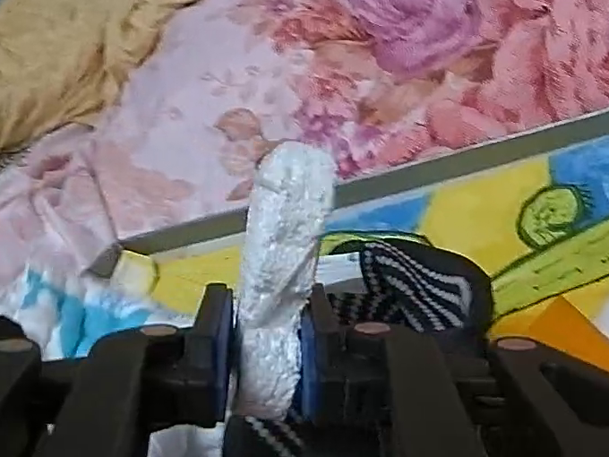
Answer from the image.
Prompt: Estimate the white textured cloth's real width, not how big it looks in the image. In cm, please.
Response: 1.4 centimetres

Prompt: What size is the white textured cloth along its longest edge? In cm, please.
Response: 5.2 centimetres

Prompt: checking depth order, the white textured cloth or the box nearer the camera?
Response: the white textured cloth

